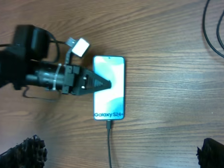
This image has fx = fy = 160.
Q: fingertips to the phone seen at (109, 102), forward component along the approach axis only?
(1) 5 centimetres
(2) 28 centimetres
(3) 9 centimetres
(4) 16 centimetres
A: (2) 28 centimetres
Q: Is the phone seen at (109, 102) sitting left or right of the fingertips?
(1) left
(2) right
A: (1) left
